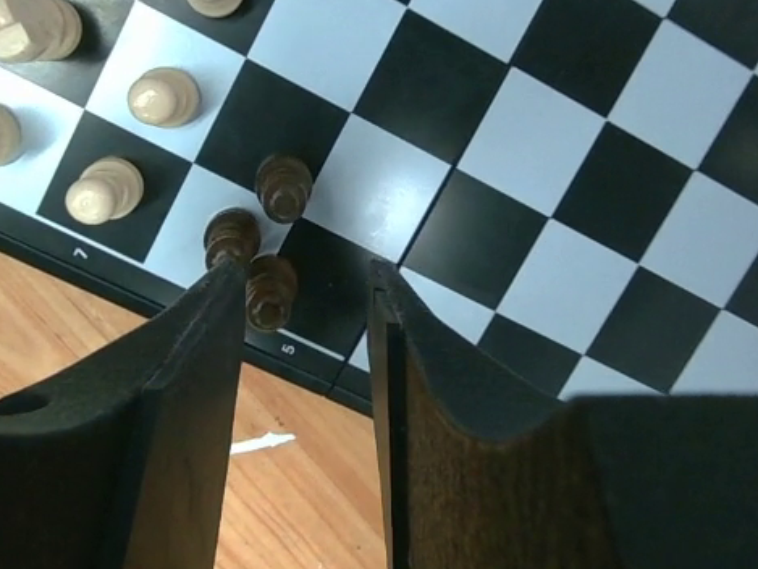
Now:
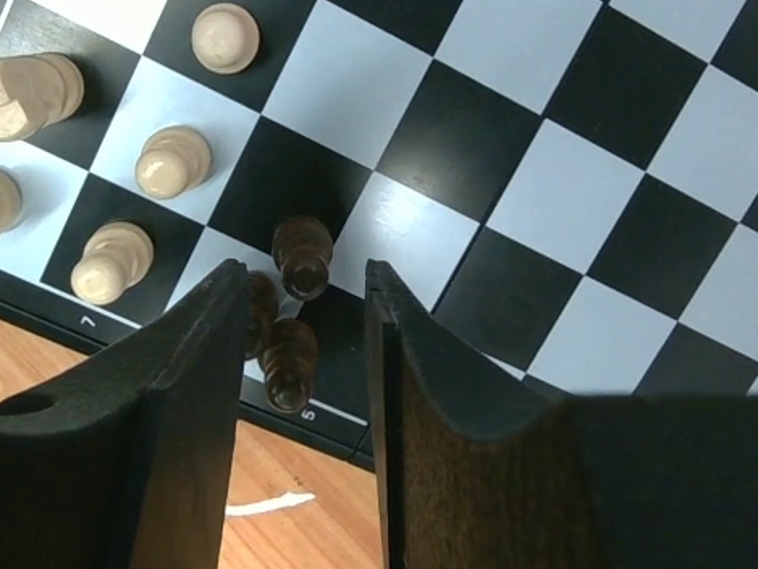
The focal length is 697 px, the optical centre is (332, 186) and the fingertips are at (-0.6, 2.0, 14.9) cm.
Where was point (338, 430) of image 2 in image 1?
[316, 365]
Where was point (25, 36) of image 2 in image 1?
out of view
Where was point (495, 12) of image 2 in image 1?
out of view
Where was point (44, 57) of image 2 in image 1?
out of view
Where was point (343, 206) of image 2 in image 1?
[322, 146]
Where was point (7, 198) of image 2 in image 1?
[7, 130]
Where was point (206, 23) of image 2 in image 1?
out of view
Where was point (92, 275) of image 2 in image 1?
[86, 195]
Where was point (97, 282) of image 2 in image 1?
[91, 201]
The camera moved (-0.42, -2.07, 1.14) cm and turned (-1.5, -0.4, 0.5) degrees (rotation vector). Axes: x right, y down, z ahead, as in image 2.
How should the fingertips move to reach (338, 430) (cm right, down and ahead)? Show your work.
In image 1: (316, 365)
Lens distortion: small
Without the rotation = (316, 365) rotated by (1.5, 0.4, -0.5) degrees = (322, 346)
Shift in y = 346 - 430 = -84 px
Pixels from centre = 346 - 186 = 160 px
Depth = (focal length * move down - pixels from centre * move ahead) / shift = (697 * (-2.07) - 160 * 1.14) / (-84) = (-1442.79 - 182.4) / (-84) = -1625.19 / (-84) = 19.3 cm
Right of the camera = (x - centre x) * depth / focal length = (338 - 332) * 19.3 / 697 = 0.2 cm
Down from the camera = (y - centre y) * depth / focal length = (430 - 186) * 19.3 / 697 = 6.8 cm
Offset = (right, down, depth) - fingertips = (0.2, 6.8, 19.3) - (-0.6, 2.0, 14.9) = (0.8, 4.8, 4.4) cm
Between the fingers? no
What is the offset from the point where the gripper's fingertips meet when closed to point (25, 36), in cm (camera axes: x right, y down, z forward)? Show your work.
In image 1: out of view, so can't triangulate
Depth by eye ≈ 16.2 cm
Right of the camera = (x - centre x) * depth / focal length = (25 - 332) * 16.2 / 697 = -7.1 cm
Down from the camera = (y - centre y) * depth / focal length = (36 - 186) * 16.2 / 697 = -3.5 cm
Offset = (right, down, depth) - fingertips = (-7.1, -3.5, 16.2) - (-0.6, 2.0, 14.9) = (-6.5, -5.5, 1.3) cm
Between the fingers? no
